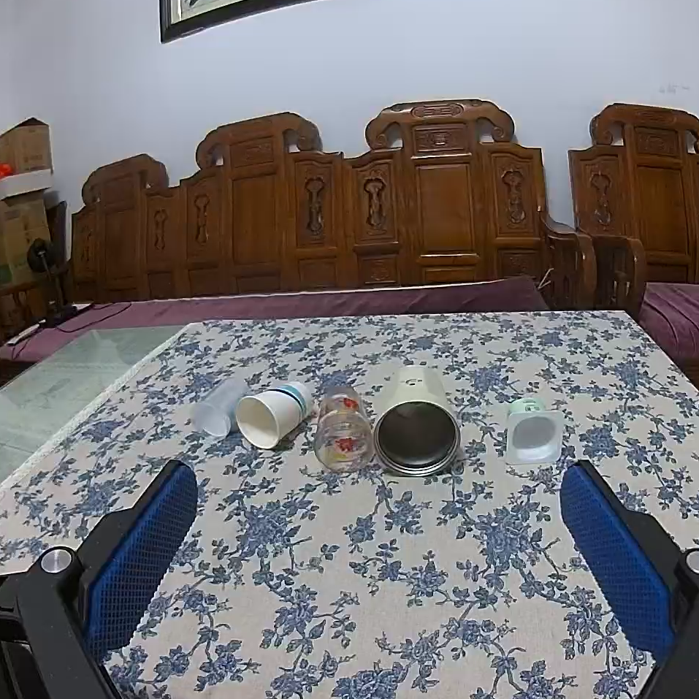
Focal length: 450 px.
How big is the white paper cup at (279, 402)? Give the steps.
Actual size: about 10.1 cm
Endpoints: (244, 435), (301, 383)
Apparent size = sqrt((301 - 244)^2 + (435 - 383)^2) = 77 px
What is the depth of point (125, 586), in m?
0.07
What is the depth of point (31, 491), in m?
0.45
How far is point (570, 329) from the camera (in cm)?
79.6
